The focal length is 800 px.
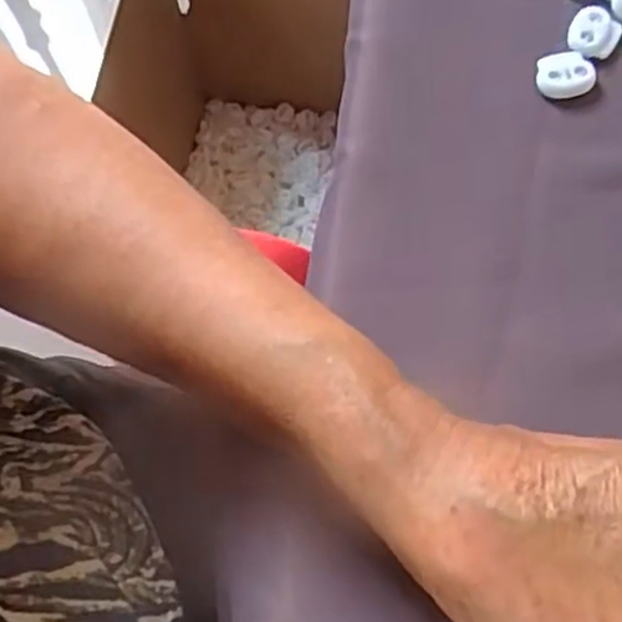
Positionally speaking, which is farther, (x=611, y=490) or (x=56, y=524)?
(x=56, y=524)

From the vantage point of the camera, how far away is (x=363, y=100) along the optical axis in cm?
32.0

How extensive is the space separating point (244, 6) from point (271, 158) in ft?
0.533

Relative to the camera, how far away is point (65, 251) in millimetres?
245

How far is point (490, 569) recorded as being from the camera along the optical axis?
0.177m

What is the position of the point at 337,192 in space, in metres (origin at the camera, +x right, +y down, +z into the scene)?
(0.010, -0.045, 0.305)

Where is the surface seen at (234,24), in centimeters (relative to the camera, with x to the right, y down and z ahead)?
(-7.5, -28.3, 80.3)

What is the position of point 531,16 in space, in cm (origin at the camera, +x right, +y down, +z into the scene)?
(9.0, -12.0, 32.5)

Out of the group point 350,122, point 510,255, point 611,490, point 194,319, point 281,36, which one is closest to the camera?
point 611,490

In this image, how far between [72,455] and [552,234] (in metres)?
0.196

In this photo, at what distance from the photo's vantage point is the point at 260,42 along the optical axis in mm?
822

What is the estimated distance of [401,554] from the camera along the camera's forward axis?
0.191m

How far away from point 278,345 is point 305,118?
72.1 centimetres

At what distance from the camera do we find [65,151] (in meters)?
0.255

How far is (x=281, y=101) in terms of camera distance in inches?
35.03

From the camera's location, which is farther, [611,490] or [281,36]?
[281,36]

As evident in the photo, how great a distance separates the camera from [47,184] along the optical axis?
0.250m

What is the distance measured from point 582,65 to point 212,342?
0.625 feet

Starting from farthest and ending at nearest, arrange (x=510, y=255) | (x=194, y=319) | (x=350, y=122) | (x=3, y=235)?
(x=350, y=122) → (x=510, y=255) → (x=3, y=235) → (x=194, y=319)

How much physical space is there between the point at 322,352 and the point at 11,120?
0.433ft

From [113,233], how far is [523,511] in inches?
5.59

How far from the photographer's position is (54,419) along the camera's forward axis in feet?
1.021

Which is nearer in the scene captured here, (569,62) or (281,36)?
(569,62)
